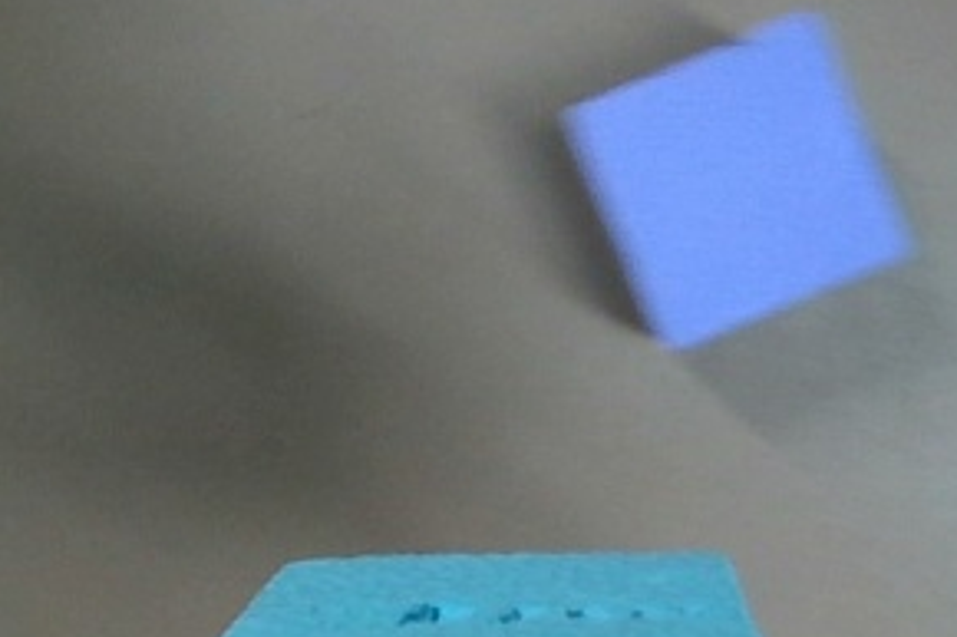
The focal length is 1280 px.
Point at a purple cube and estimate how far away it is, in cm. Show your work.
Position in the image: (730, 183)
Endpoints: (604, 239), (865, 128)
Apparent size = sqrt((865 - 604)**2 + (239 - 128)**2) = 284 px
Real size ~ 6.3 cm
Depth = focal length * real size / apparent size = 1280 * 6.3 / 284 = 28.4 cm
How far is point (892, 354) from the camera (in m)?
0.347
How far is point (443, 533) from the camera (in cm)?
35.5
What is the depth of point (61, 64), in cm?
35.1
